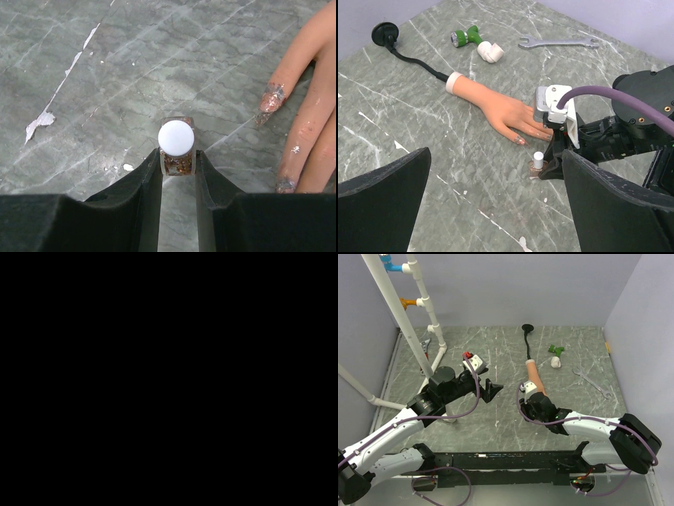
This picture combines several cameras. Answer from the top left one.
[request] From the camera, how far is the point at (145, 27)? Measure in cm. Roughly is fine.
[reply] About 18 cm.
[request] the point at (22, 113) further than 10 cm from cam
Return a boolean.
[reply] True
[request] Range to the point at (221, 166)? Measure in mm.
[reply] About 172 mm.
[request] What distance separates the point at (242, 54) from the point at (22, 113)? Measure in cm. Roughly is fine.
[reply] About 19 cm.
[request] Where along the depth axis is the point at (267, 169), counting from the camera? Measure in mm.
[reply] About 166 mm.
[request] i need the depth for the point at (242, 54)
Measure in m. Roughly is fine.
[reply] About 0.17 m.
